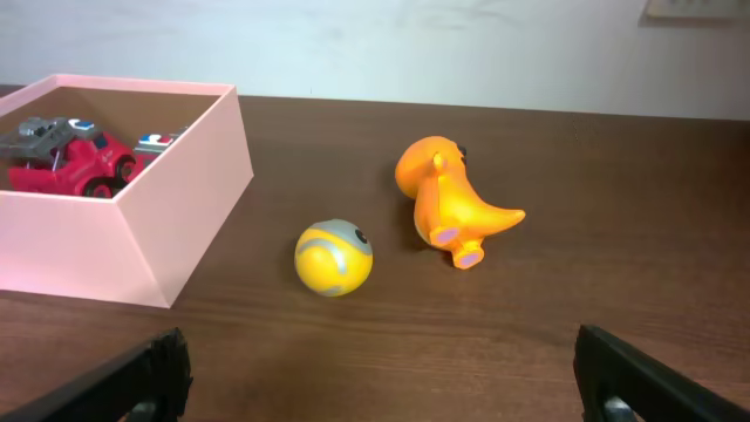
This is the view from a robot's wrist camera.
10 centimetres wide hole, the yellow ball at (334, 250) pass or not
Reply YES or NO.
YES
